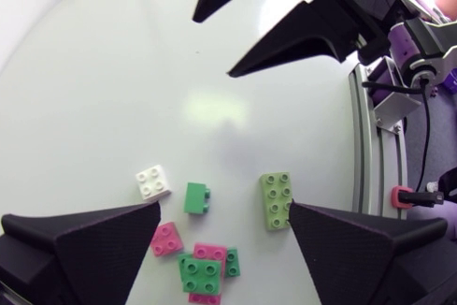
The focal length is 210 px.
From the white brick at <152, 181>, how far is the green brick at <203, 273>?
Roughly 115 millimeters
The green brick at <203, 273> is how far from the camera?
Roughly 158 millimeters
